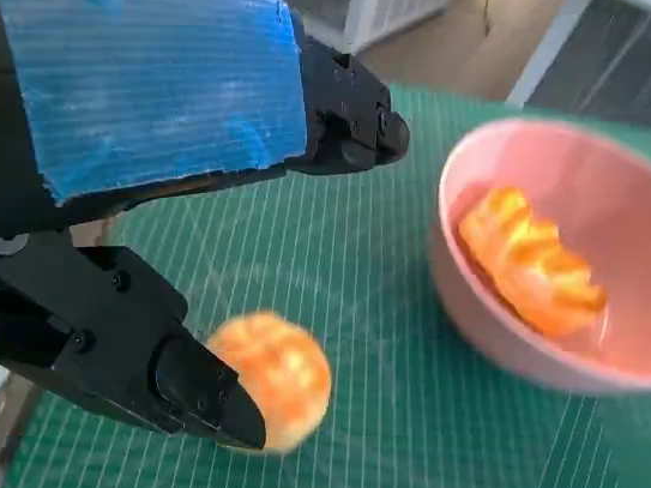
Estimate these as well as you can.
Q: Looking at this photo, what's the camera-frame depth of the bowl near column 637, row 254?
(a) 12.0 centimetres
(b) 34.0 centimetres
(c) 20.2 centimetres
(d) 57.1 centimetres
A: b
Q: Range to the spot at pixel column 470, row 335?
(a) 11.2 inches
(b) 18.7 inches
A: a
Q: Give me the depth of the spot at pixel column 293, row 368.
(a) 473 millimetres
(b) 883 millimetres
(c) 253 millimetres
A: c
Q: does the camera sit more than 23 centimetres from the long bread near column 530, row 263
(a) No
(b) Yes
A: b
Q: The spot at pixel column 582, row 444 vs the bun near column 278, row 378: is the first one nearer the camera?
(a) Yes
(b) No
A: b
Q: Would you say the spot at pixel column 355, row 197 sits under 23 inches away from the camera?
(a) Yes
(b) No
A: a
